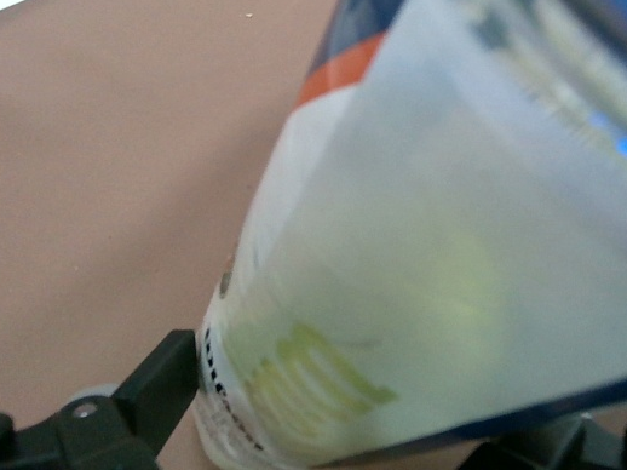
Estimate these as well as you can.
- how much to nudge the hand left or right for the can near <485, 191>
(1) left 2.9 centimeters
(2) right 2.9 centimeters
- (2)
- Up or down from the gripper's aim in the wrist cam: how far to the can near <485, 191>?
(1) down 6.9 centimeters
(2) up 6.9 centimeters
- (2)
